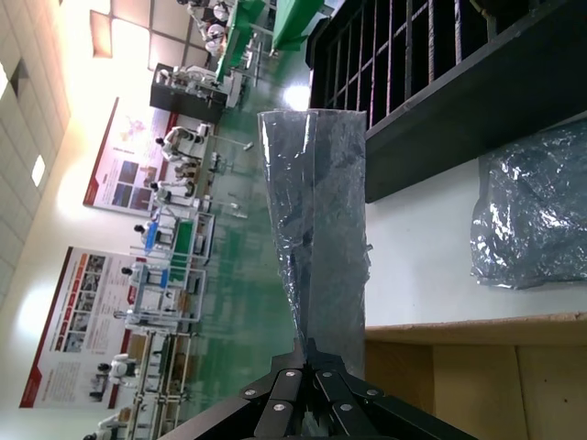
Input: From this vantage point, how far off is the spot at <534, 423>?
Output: 0.325 meters
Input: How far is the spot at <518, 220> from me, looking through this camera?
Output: 0.357 meters
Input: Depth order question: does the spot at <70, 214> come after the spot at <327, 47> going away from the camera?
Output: yes
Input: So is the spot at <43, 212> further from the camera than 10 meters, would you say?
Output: no
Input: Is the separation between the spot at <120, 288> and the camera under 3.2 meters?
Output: no
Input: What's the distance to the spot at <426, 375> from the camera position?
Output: 0.429 meters
